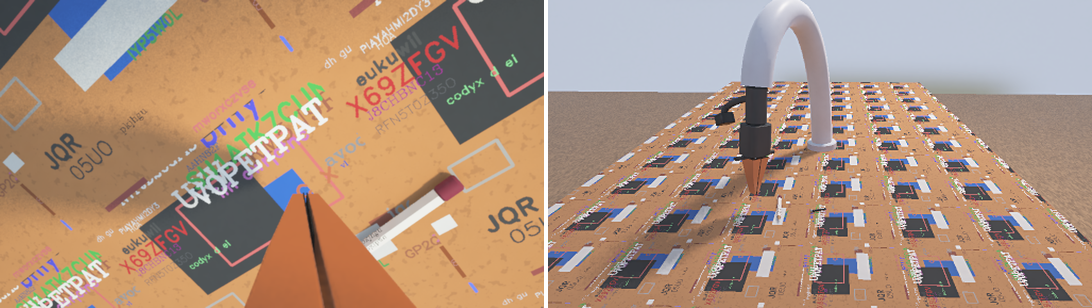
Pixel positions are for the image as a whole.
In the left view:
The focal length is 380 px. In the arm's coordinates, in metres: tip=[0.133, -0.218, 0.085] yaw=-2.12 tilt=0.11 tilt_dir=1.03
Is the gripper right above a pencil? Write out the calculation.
Pencil: pixel (414, 212)
Where the gripper would land: (307, 169)
Gap right in the image: about 0.052 m
Gap up in the image: about -0.018 m
Image right, in the arm's axes = (cos(yaw), sin(yaw)) = (cos(-2.12), sin(-2.12)) = (-0.522, -0.853)
Image up, in the arm's axes = (-sin(yaw), cos(yaw)) = (0.853, -0.522)
Move = gap right * image right + gap up * image up = 0.052 * (-0.522, -0.853) + (-0.018) * (0.853, -0.522) = (-0.042, -0.035) m
New position = tip + move = (0.133, -0.218) + (-0.042, -0.035) = (0.091, -0.253) m
Length of the move = sqrt((-0.042)^2 + (-0.035)^2) = 0.055 m
Lined up (within 0.02 m)? 0.055 >= 0.02, so no
